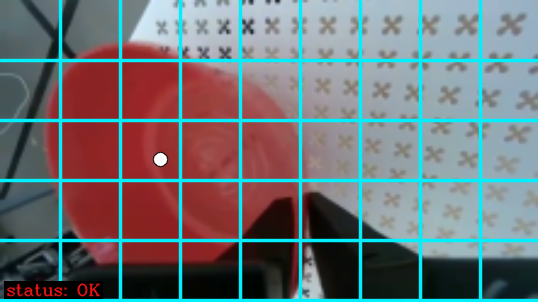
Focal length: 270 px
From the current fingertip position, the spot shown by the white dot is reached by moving 71 mm to the left, 2 mm up and 41 mm forward.
